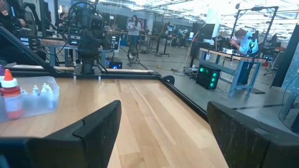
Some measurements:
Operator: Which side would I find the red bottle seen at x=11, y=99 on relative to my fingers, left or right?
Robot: left
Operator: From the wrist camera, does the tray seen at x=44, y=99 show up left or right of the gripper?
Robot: left
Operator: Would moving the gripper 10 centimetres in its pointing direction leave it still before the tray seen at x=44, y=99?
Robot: yes
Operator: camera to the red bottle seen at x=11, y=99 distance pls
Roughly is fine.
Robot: 35 centimetres
